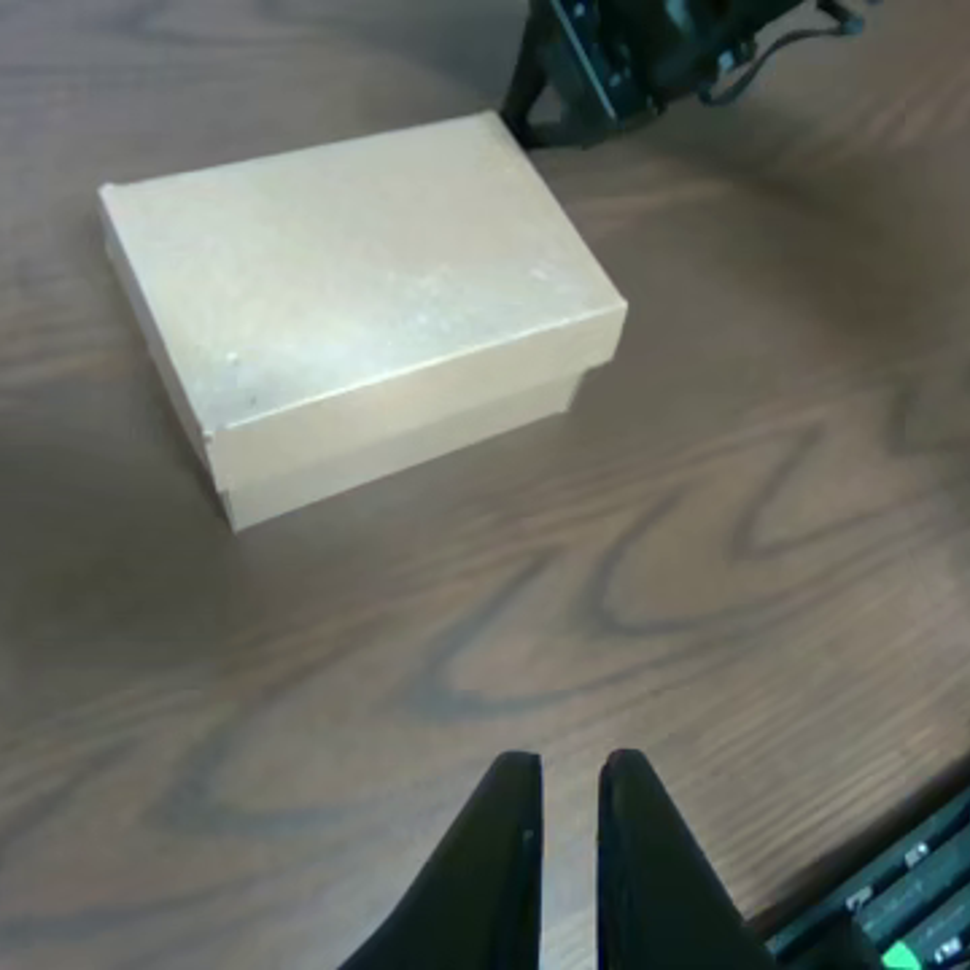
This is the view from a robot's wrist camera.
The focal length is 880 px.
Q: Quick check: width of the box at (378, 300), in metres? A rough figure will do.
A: 0.20
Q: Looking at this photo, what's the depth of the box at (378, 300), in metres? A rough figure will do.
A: 0.38
